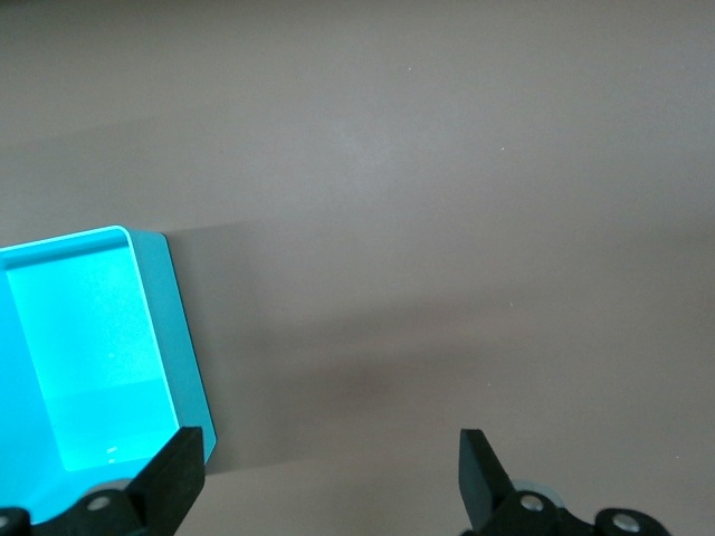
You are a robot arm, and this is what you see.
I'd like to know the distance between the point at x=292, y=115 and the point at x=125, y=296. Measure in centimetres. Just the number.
32
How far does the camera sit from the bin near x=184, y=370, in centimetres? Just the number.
54
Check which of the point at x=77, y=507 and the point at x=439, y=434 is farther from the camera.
point at x=439, y=434
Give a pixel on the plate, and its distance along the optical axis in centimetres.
No plate in this image.
